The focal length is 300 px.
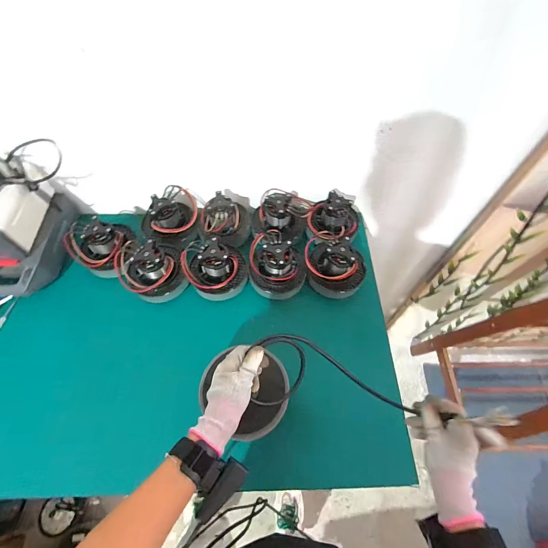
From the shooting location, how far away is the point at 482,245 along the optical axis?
86.6cm

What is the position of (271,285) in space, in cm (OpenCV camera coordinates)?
(-0.5, 2.6, 66.1)

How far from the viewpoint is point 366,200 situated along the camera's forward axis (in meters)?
0.790

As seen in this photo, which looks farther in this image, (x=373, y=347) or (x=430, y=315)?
(x=430, y=315)

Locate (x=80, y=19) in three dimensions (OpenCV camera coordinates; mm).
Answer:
(-932, -1228, 1482)

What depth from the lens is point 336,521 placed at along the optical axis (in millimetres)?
1087

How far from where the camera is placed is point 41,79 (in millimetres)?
1640

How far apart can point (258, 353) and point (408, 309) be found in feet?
3.373

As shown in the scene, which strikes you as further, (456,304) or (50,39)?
(50,39)

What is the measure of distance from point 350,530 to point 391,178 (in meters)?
1.205

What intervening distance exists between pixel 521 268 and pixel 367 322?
61.2cm

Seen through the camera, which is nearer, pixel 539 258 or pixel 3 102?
pixel 539 258

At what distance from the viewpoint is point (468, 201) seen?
813 millimetres

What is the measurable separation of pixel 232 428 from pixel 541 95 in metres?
0.797

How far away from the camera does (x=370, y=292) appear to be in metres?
0.675

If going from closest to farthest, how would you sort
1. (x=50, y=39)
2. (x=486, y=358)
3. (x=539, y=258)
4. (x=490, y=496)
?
(x=539, y=258), (x=490, y=496), (x=486, y=358), (x=50, y=39)

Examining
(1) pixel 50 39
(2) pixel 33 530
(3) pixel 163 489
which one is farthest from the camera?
(1) pixel 50 39

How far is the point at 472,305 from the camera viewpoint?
1.122 m

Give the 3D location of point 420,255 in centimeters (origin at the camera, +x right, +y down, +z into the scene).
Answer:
(47.4, -5.9, 97.3)

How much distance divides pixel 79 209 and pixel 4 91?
1347 mm

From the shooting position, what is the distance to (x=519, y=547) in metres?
1.053

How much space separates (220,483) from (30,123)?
2.051 m

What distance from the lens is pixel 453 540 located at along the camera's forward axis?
0.350 metres
